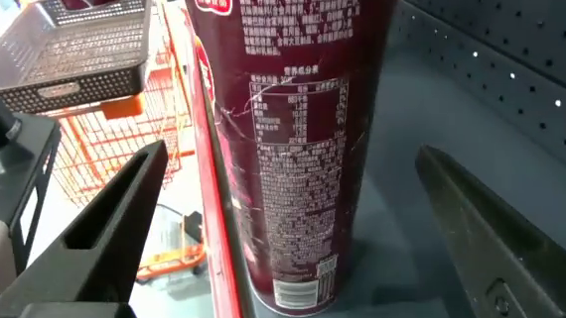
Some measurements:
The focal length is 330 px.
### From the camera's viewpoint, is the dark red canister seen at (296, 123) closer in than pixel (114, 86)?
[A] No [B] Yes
B

